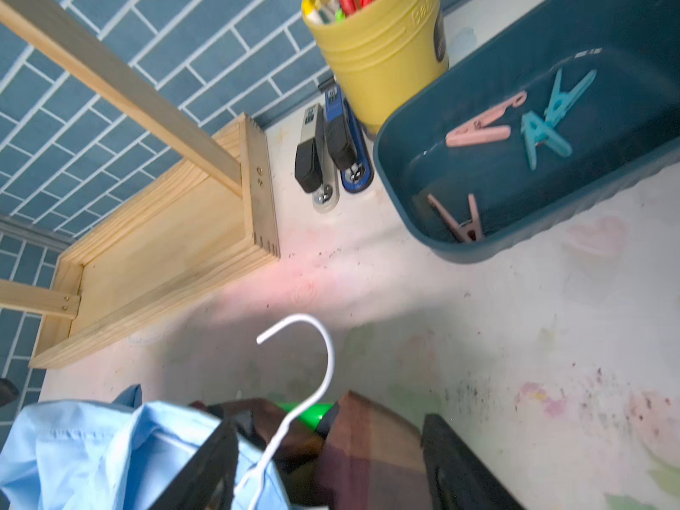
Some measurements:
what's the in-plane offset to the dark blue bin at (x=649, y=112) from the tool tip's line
27.2 cm to the right; 8.8 cm up
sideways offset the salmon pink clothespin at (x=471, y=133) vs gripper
15.2 cm to the right
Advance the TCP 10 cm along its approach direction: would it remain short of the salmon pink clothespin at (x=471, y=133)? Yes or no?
yes
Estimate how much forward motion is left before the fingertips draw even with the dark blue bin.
about 20.9 cm
